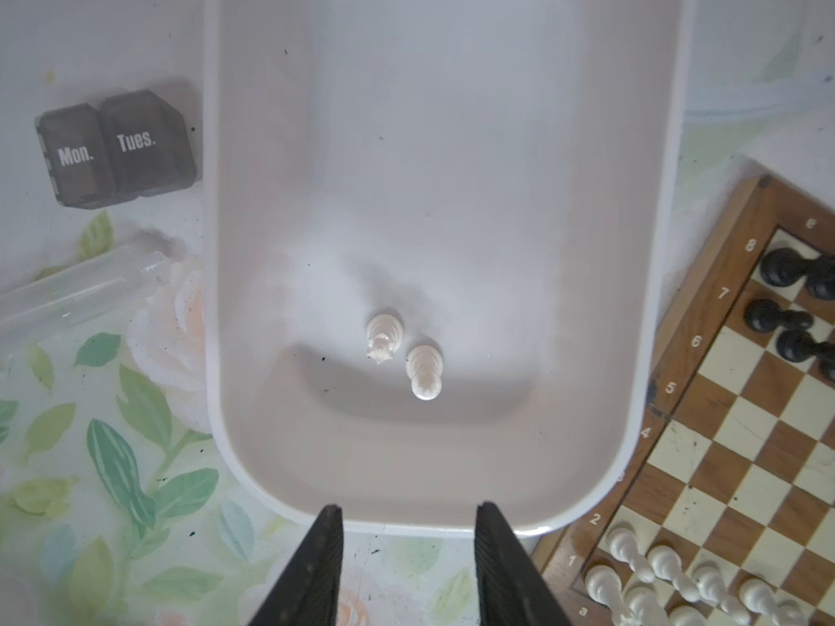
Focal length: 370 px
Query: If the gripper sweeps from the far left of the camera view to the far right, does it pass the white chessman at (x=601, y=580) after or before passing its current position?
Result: after
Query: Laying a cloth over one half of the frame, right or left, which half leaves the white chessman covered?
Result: right
